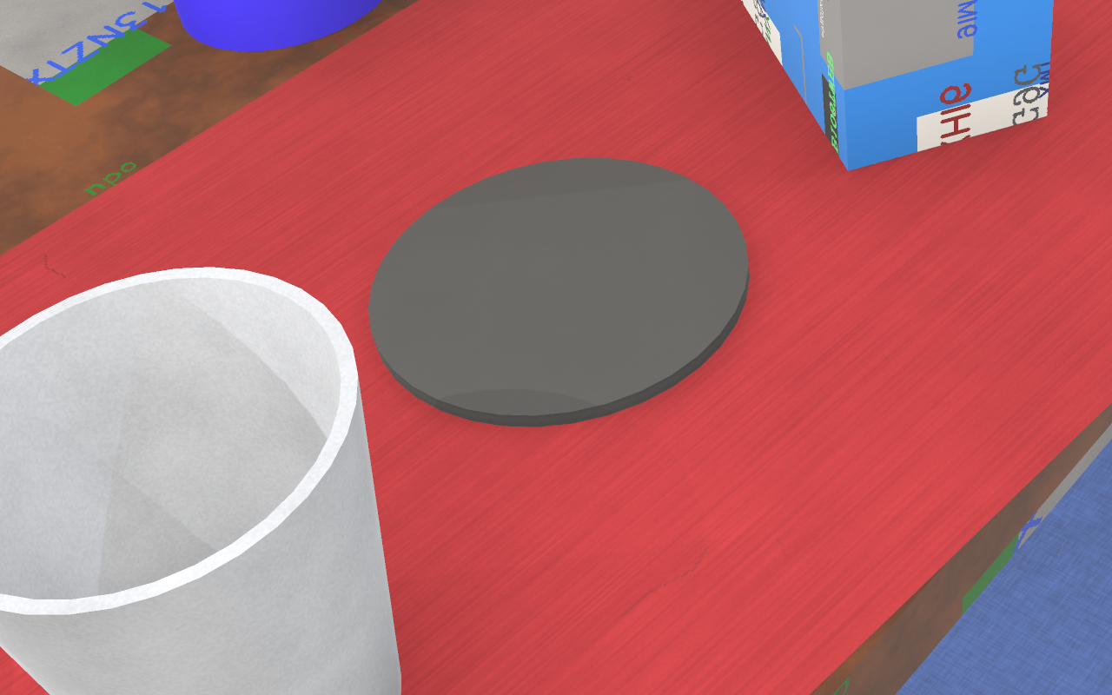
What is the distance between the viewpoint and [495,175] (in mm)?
455

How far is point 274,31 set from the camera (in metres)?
0.526

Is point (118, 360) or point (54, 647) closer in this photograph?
point (54, 647)

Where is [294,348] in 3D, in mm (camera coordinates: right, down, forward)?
(-50, 0, 308)

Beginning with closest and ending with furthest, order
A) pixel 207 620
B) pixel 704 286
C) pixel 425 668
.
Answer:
1. pixel 207 620
2. pixel 425 668
3. pixel 704 286

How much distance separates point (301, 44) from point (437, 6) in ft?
0.152

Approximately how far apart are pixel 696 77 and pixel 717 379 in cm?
12.7

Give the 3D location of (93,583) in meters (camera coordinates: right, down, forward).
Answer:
(-0.094, 0.048, 0.329)

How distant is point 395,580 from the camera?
1.181 ft

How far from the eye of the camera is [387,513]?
0.375 metres

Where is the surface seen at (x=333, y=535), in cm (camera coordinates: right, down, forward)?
(-3.8, 3.2, 27.6)

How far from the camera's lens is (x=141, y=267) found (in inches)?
18.03

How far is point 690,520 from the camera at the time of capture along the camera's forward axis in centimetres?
35.9

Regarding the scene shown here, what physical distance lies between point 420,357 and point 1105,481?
3.682 ft

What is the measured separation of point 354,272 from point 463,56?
10.3 cm

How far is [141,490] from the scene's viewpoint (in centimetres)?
33.3

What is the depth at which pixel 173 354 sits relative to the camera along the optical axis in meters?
0.319

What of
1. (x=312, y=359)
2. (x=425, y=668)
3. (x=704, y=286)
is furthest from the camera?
(x=704, y=286)

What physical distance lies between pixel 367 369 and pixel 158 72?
6.93 inches

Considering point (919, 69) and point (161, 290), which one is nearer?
point (161, 290)

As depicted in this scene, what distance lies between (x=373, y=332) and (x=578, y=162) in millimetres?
81

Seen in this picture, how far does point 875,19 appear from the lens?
1.333ft
